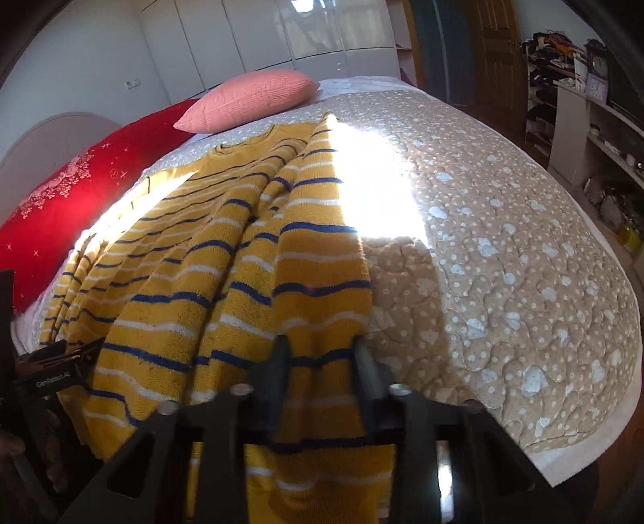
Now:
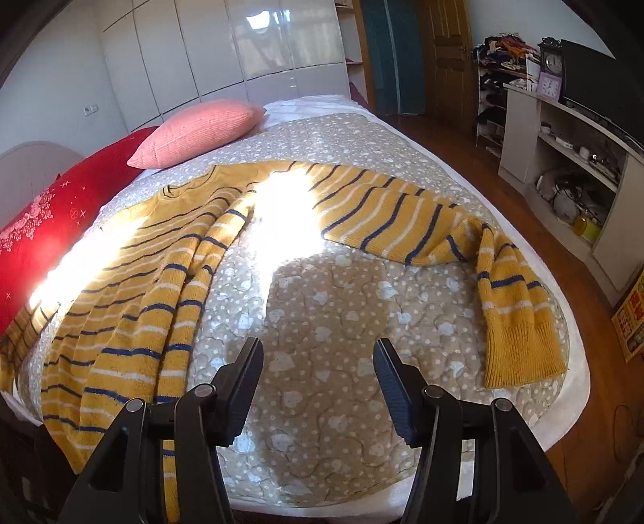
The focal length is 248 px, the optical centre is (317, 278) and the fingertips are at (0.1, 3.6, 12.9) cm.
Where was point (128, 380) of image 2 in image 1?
[161, 333]
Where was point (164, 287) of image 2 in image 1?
[221, 222]
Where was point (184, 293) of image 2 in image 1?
[247, 234]
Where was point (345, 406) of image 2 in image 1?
[456, 376]
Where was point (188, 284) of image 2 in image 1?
[252, 224]
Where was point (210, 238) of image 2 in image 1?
[280, 179]
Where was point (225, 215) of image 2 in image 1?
[295, 159]
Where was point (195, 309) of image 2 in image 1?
[263, 244]
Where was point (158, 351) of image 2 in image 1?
[208, 297]
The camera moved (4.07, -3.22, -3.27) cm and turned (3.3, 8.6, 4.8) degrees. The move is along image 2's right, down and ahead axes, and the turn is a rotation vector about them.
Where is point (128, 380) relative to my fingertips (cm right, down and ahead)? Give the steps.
Same point in image 1: (161, 333)
Lens distortion: too large to triangulate
Estimated depth ≈ 14.3 cm
Right of the camera ≈ -15.1 cm
Down from the camera ≈ 8.2 cm
Offset = (right, down, depth) - fingertips = (-15.1, 8.2, 14.3) - (0.1, 3.6, 12.9) = (-15.2, 4.6, 1.4) cm
Would the fingertips close on that exact spot? no
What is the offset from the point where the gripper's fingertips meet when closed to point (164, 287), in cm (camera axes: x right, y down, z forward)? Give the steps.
Same point in image 1: (221, 222)
Lens distortion: too large to triangulate
Estimated depth ≈ 19.4 cm
Right of the camera ≈ -13.8 cm
Down from the camera ≈ 0.8 cm
Offset = (right, down, depth) - fingertips = (-13.8, 0.8, 19.4) - (0.1, 3.6, 12.9) = (-13.9, -2.8, 6.5) cm
Would the fingertips close on that exact spot? no
